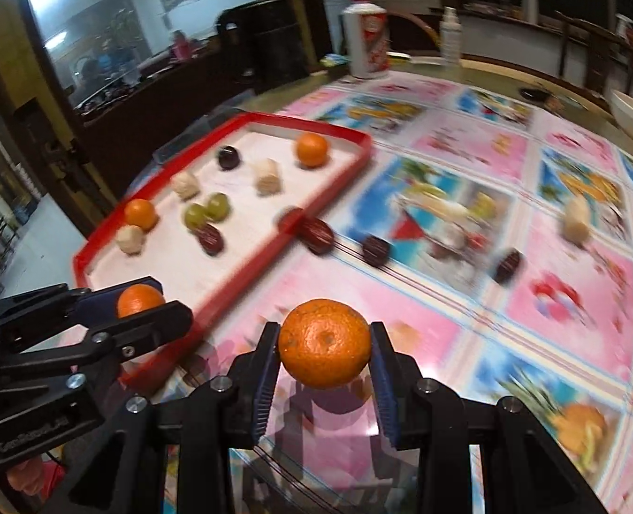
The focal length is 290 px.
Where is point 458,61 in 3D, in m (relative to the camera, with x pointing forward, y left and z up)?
(0.513, -0.337, 0.470)

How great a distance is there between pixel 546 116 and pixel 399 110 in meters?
0.26

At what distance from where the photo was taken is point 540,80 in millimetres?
494

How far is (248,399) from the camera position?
74mm

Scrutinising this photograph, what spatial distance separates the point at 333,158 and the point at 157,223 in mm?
204

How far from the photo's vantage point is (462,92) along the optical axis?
15.21 inches

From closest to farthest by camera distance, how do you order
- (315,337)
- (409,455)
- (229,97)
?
1. (315,337)
2. (409,455)
3. (229,97)

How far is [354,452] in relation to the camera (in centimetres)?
12.8

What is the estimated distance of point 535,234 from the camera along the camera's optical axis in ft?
0.62

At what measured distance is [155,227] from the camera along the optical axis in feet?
0.91

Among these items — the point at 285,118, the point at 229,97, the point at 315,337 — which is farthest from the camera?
the point at 229,97

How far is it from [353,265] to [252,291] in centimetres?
7.6

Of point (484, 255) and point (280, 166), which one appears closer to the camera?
point (484, 255)

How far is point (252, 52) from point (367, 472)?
714mm

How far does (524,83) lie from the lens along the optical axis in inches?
16.46

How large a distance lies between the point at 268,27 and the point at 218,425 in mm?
680

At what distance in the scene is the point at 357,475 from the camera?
120 mm

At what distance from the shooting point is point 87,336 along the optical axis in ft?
0.28

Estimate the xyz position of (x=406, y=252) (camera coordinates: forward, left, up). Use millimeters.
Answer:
(206, -66, 4)

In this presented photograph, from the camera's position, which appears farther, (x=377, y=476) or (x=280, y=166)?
(x=280, y=166)

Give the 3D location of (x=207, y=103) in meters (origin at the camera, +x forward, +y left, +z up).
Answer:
(1.177, 0.528, 0.735)

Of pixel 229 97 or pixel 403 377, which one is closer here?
pixel 403 377

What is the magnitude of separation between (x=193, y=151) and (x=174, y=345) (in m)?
0.25
